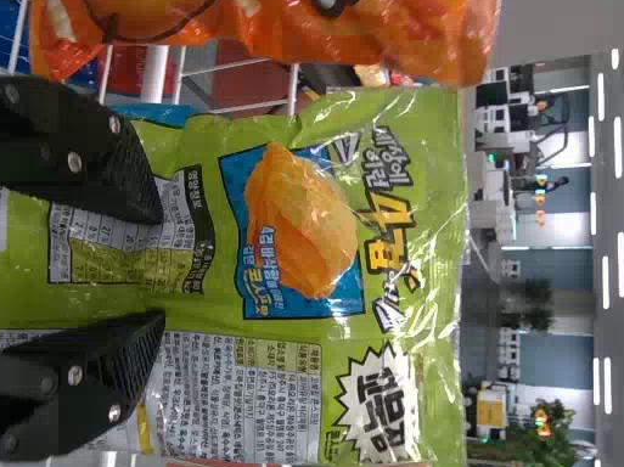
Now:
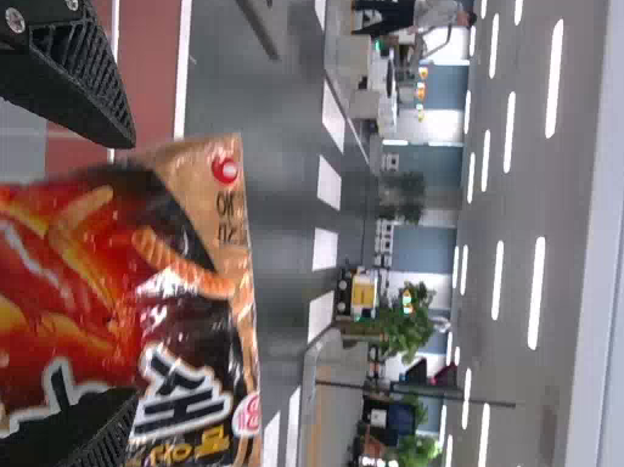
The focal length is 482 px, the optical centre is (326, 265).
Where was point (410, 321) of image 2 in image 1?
[547, 446]
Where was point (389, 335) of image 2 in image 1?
[524, 461]
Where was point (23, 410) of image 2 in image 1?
out of view
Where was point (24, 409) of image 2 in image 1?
out of view
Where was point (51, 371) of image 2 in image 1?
out of view
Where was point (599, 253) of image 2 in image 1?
out of view
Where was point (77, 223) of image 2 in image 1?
out of view
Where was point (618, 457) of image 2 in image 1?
out of view
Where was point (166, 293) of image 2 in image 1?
out of view
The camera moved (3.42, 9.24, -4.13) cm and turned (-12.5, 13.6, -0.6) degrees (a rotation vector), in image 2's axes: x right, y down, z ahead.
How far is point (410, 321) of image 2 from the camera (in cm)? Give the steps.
In image 1: (547, 446)
Lens distortion: small
With the camera's turn undone = (547, 446) rotated by (12.5, -13.6, 0.6) degrees = (411, 326)
Parallax in y = 326 − 321 = 5 px, too small to triangulate
Depth ≈ 672.4 cm
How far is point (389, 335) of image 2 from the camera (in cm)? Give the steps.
In image 1: (524, 461)
Lens distortion: small
With the camera's turn undone = (524, 461) rotated by (12.5, -13.6, 0.6) degrees = (391, 340)
Parallax in y = 340 − 335 = 5 px, too small to triangulate
Depth ≈ 662.5 cm
